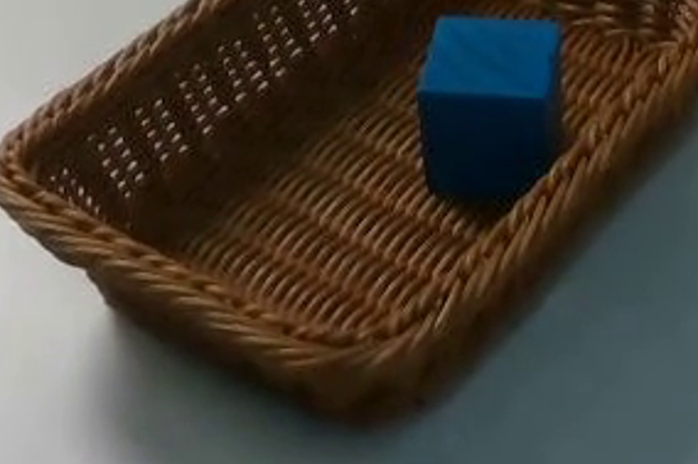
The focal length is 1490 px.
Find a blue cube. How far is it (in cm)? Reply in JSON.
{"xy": [492, 101], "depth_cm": 56.6}
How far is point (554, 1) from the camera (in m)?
0.700
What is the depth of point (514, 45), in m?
0.584
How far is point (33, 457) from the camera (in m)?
0.526
